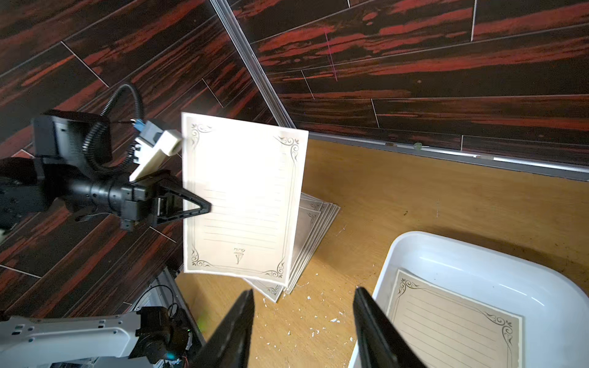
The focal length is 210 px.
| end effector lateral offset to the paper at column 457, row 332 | 26.2 cm to the right |
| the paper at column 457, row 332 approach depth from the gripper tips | 14.1 cm |
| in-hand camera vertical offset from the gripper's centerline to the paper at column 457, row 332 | 27.4 cm down |
